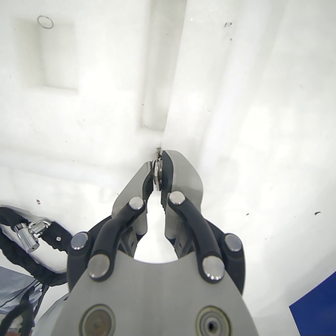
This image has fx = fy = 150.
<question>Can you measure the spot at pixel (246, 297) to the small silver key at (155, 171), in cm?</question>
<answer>roughly 39.5 cm</answer>
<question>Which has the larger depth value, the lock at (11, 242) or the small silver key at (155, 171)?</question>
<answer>The lock is further.</answer>
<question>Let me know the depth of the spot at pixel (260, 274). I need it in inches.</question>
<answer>10.9 in from the camera.</answer>
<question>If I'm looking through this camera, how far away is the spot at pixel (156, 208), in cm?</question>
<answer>Estimated at 20.8 cm.</answer>
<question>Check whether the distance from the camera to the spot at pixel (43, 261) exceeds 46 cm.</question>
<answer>No.</answer>
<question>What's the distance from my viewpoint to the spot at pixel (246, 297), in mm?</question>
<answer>Somewhere near 326 mm.</answer>
